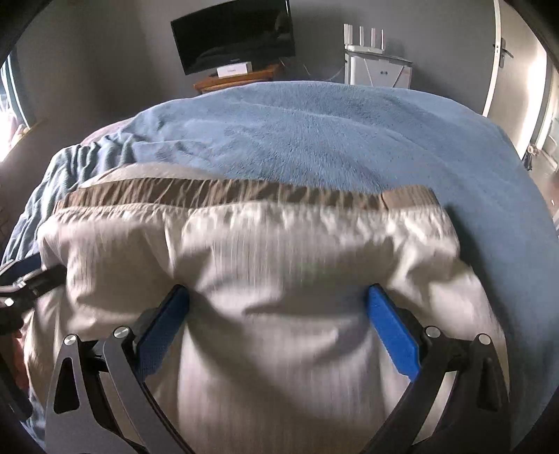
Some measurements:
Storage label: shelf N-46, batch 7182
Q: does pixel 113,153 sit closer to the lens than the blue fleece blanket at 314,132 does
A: No.
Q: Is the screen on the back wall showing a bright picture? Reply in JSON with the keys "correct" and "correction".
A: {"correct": false, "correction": "The screen on the back wall is dark and shows no picture."}
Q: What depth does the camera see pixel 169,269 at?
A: Roughly 4.2 inches.
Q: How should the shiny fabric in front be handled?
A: Pinch it gently and lift it slowly so the smooth cloth doesn't slip or snag.
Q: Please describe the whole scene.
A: A gripper with two black fingers and blue tips is in front of a pale, shiny piece of fabric with a brownish band along its top. Behind the fabric is a broad blue cloth surface, with patterned cloth bunched at the left. Farther back are a grey wall, a dark screen and a white door.
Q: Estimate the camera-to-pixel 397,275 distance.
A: Roughly 4.2 inches.
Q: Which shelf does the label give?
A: Shelf N-46
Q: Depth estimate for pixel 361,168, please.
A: Roughly 9.5 inches.
